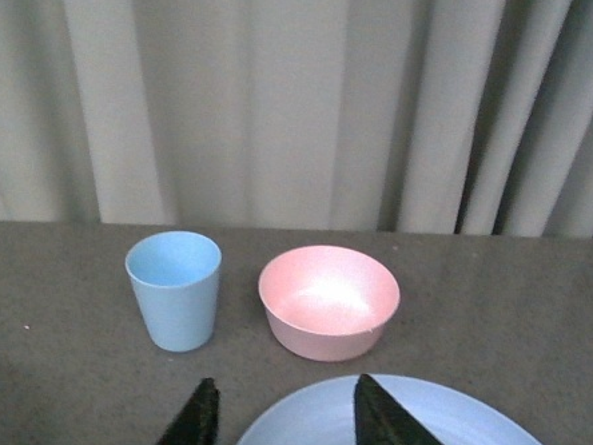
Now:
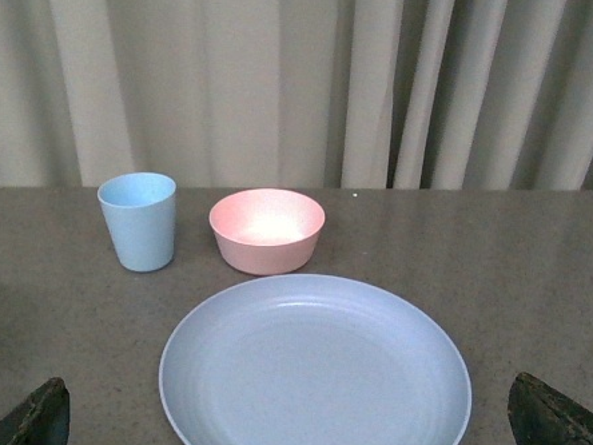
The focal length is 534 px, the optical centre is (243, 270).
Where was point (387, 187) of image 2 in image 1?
[456, 231]
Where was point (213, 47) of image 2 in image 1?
[261, 70]
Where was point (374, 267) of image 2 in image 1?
[455, 351]
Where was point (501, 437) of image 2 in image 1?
out of view
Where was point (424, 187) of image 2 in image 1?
[498, 231]
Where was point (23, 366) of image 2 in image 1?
out of view
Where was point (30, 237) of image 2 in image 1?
[42, 294]
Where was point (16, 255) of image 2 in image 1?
[27, 321]
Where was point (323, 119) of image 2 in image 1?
[386, 153]
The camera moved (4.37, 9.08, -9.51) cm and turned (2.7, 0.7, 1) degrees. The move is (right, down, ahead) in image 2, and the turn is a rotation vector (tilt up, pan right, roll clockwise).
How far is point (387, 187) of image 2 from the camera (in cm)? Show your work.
Match in image 1: (456, 231)
Lens distortion: small
Without the rotation = (456, 231) rotated by (-2.7, -0.7, -1) degrees = (447, 253)
Shift in y = 253 − 187 = 66 px
Pixels from centre = 253 − 270 = -17 px
Depth = (focal length × move down − pixels from centre × move ahead) ÷ shift = (534 × 9.08 − (-17) × (-9.51)) ÷ 66 = (4848.72 − 161.67) ÷ 66 = 4687.05 ÷ 66 = 71.0 cm
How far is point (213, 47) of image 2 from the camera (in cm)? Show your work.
Match in image 1: (261, 70)
Lens distortion: small
Without the rotation = (261, 70) rotated by (-2.7, -0.7, -1) degrees = (251, 98)
Shift in y = 98 − 47 = 51 px
Pixels from centre = 98 − 270 = -172 px
Depth = (focal length × move down − pixels from centre × move ahead) ÷ shift = (534 × 9.08 − (-172) × (-9.51)) ÷ 51 = (4848.72 − 1635.72) ÷ 51 = 3213 ÷ 51 = 63.0 cm
